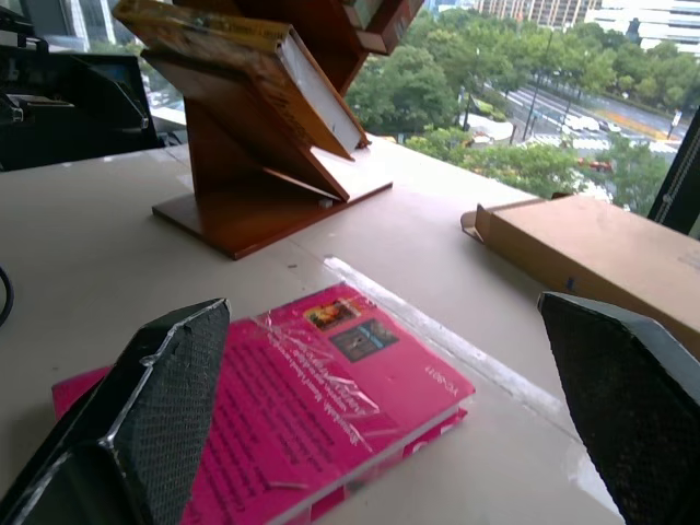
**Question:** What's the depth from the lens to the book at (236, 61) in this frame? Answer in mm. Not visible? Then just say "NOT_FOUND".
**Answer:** About 328 millimeters from the camera.

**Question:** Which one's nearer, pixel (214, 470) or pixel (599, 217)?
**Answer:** Pixel (214, 470) is nearer.

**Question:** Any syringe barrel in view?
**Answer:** no

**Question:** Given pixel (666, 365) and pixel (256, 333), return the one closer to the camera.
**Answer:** Pixel (666, 365) is closer.

